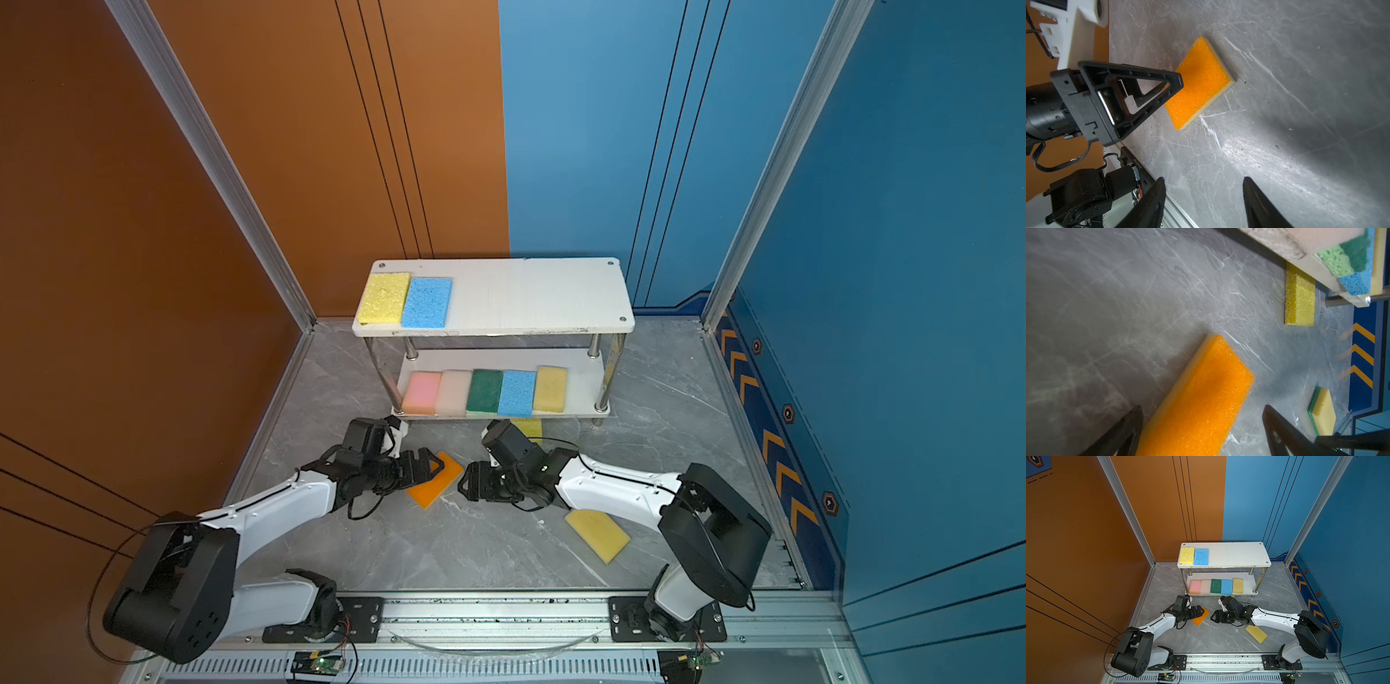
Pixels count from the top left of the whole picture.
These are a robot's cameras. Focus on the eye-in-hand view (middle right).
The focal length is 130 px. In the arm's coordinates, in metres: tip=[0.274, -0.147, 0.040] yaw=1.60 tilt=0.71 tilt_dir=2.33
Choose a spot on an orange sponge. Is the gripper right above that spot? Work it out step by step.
Orange sponge: pixel (1199, 397)
Spot straight below the gripper: (1195, 407)
Gap right in the image ~ 0.003 m
Gap up in the image ~ 0.007 m
Image right, in the arm's axes = (cos(yaw), sin(yaw)) = (cos(1.60), sin(1.60)) = (-0.029, 1.000)
Image up, in the arm's axes = (-sin(yaw), cos(yaw)) = (-1.000, -0.029)
Move = gap right * image right + gap up * image up = 0.003 * (-0.029, 1.000) + 0.007 * (-1.000, -0.029) = (-0.007, 0.003) m
New position = tip + move = (0.274, -0.147) + (-0.007, 0.003) = (0.267, -0.144) m
Length of the move = sqrt((-0.007)**2 + 0.003**2) = 0.008 m
Lined up (within 0.02 m)? 0.008 < 0.02, so yes
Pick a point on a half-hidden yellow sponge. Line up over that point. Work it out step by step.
Half-hidden yellow sponge: pixel (1299, 301)
Spot straight below the gripper: (1195, 407)
Gap right in the image ~ 0.189 m
Gap up in the image ~ 0.107 m
Image right, in the arm's axes = (cos(yaw), sin(yaw)) = (cos(1.60), sin(1.60)) = (-0.029, 1.000)
Image up, in the arm's axes = (-sin(yaw), cos(yaw)) = (-1.000, -0.029)
Move = gap right * image right + gap up * image up = 0.189 * (-0.029, 1.000) + 0.107 * (-1.000, -0.029) = (-0.112, 0.186) m
New position = tip + move = (0.274, -0.147) + (-0.112, 0.186) = (0.162, 0.039) m
Length of the move = sqrt((-0.112)**2 + 0.186**2) = 0.217 m
Already lined up (within 0.02 m)? 0.217 >= 0.02, so no
